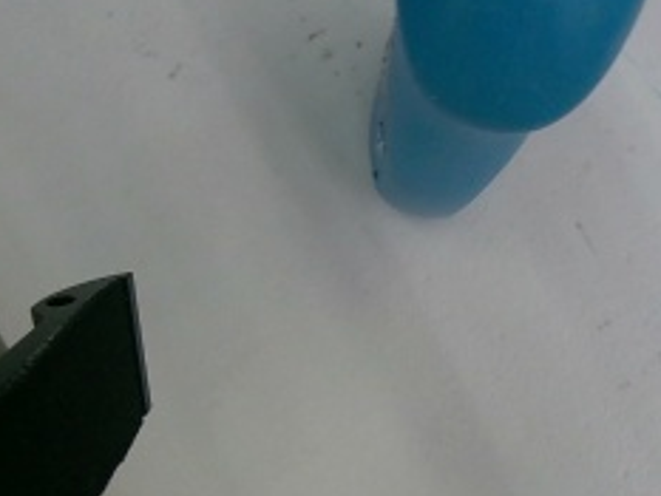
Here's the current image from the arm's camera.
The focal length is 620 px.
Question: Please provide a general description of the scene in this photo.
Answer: A blue, rounded object resembling a bottle is partly visible at the top right, resting on a pale surface with small dark specks and scuffs. A black gripper finger with a small hole extends into view from the lower left.

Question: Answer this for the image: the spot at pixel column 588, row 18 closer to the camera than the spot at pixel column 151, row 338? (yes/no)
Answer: Yes

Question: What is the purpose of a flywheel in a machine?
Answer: A flywheel stores rotational energy and helps to keep the speed of a machine steady.

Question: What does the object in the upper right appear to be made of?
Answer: It appears to be made of smooth plastic.

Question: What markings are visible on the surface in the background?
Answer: Small dark specks and faint scuffs.

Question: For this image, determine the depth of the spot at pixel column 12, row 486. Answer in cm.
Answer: 6.8 cm

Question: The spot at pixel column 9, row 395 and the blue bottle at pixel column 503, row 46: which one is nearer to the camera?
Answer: The spot at pixel column 9, row 395

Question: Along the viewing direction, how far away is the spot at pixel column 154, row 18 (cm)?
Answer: 28.0 cm

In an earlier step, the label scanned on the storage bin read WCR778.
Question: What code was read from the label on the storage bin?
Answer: The code read from the storage bin label was WCR778.

